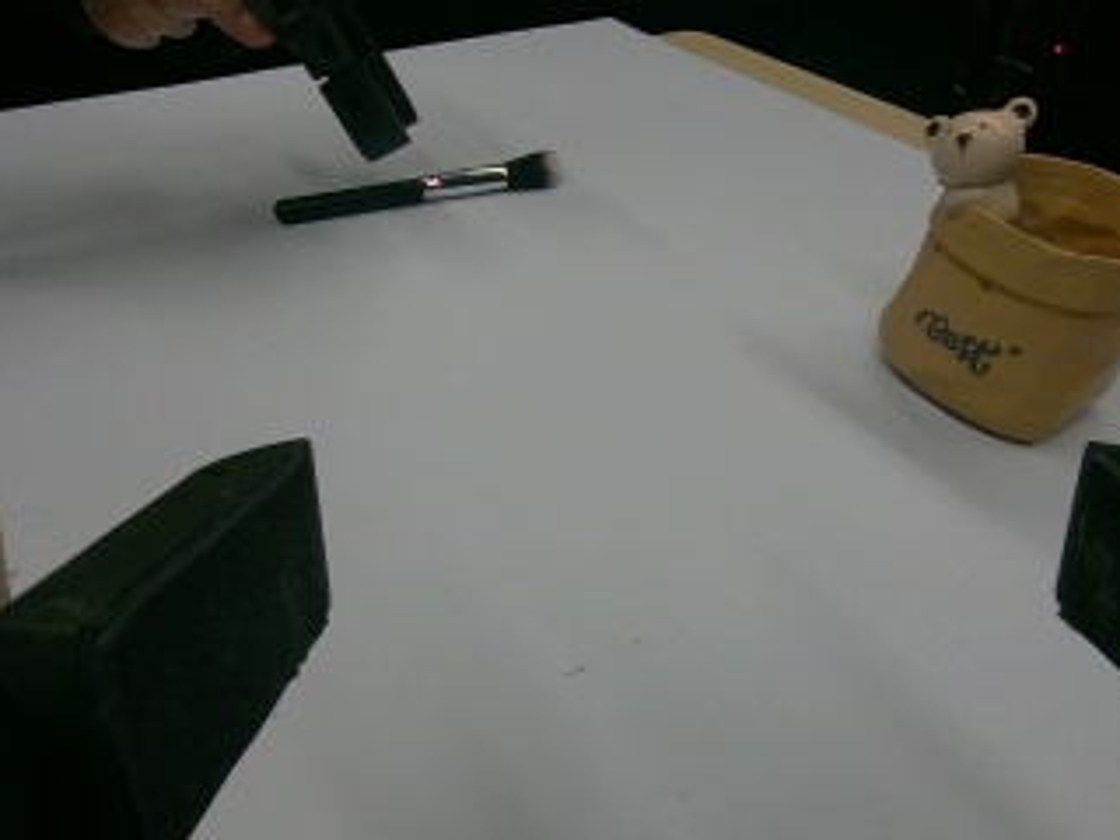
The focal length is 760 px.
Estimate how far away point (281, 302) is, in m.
0.334
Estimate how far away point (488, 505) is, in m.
0.246
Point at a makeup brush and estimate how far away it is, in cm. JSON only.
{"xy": [530, 173], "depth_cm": 41.8}
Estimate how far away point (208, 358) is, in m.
0.302
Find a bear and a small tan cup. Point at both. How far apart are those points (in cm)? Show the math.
Bear: pixel (974, 141), depth ≈ 23.6 cm
Small tan cup: pixel (1020, 306), depth ≈ 24.3 cm
Difference in the image plane ≈ 5.3 cm
Depth difference = 24.3 − 23.6 = 0.7 cm
Straight-line distance = √(difference in the image plane² + depth difference²) = √(5.3² + 0.7²) = 5.3 cm
